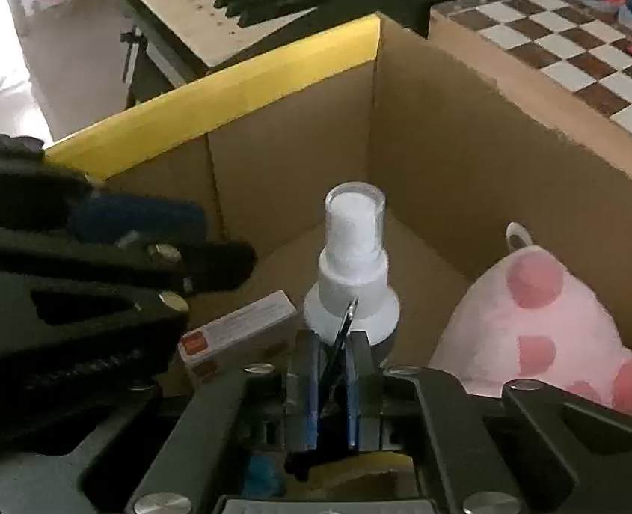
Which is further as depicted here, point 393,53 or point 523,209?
point 393,53

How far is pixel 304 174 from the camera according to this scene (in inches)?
11.04

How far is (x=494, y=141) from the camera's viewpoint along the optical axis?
223mm

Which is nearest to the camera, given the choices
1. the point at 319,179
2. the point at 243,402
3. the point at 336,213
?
the point at 243,402

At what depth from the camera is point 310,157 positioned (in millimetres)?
275

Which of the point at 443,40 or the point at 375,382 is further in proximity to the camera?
the point at 443,40

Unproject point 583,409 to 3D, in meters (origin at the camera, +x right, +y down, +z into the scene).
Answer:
(0.041, 0.024, 0.077)

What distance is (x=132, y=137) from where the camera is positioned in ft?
0.660

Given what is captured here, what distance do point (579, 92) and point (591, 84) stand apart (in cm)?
1.7

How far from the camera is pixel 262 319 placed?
240 millimetres

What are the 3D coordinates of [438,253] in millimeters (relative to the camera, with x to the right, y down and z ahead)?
(66, -2, 298)

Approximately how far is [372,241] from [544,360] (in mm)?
79

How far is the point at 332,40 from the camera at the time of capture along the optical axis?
234mm

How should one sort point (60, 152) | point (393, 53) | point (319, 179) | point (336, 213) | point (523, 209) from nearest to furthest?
1. point (336, 213)
2. point (60, 152)
3. point (523, 209)
4. point (393, 53)
5. point (319, 179)

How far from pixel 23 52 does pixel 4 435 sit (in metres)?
2.498

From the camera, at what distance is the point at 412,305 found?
0.918ft

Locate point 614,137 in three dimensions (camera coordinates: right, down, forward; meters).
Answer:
(0.187, -0.072, 0.309)

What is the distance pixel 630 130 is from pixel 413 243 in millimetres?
156

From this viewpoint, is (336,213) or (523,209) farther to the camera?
(523,209)

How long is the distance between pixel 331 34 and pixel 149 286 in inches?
5.93

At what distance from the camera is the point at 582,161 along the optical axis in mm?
190

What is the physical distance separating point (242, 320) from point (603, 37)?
35.5cm

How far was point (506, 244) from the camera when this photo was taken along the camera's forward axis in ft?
0.787
